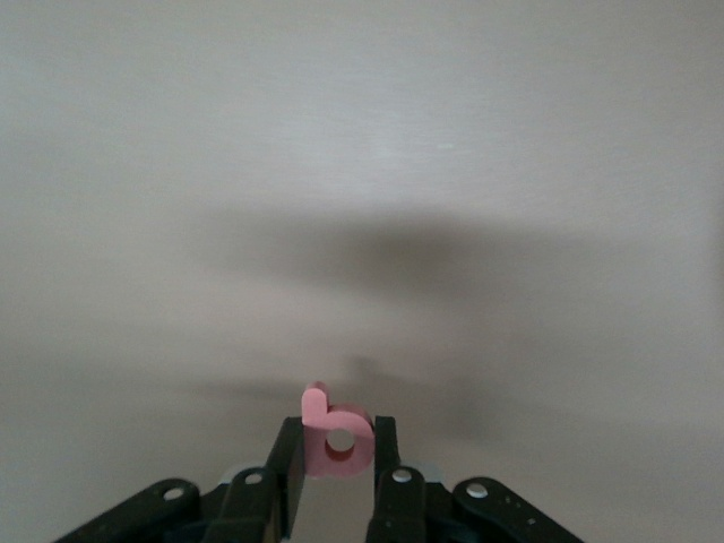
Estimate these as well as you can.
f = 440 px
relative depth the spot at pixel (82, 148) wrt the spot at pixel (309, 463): 1.6 in.
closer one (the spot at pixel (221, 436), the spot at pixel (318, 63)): The spot at pixel (318, 63).
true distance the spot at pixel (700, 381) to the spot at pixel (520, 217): 4.4 in.
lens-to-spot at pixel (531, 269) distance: 7.6 in.
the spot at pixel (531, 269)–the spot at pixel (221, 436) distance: 6.6 in.
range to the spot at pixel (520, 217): 7.4 in.
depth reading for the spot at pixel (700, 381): 7.8 in.
